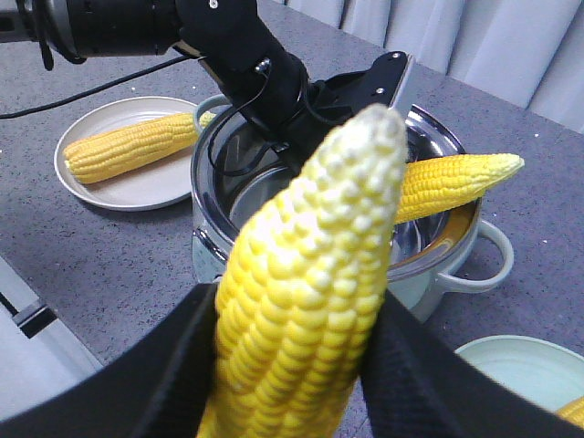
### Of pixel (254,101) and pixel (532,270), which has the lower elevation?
Of pixel (254,101) and pixel (532,270), pixel (532,270) is lower.

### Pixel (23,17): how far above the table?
Relative to the table, the height of pixel (23,17) is 24.9 cm.

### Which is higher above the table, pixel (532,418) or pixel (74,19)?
The one that's higher is pixel (532,418).

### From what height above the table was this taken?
The lens's height over the table is 38.7 cm.

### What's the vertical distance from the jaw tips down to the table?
The tool tip's height over the table is 27.7 cm.

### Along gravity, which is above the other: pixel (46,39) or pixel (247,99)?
The one that's higher is pixel (46,39).

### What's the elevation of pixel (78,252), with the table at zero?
Measured up from the table, pixel (78,252) is at 0.0 cm.

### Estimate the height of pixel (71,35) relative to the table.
Relative to the table, the height of pixel (71,35) is 24.0 cm.

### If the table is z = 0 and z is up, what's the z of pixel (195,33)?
Relative to the table, the height of pixel (195,33) is 24.4 cm.

